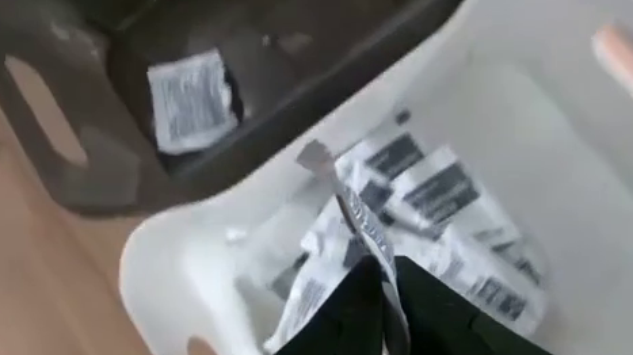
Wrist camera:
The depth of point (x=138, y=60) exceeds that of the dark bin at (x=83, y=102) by 3.8 centimetres.
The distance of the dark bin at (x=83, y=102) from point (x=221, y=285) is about 10.9 centimetres.
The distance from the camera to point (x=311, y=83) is 15.7 centimetres.
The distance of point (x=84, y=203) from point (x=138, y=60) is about 12.3 centimetres.
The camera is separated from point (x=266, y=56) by 24.1 centimetres.
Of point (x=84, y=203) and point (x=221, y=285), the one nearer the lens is point (x=84, y=203).
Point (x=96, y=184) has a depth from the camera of 17.3 centimetres.
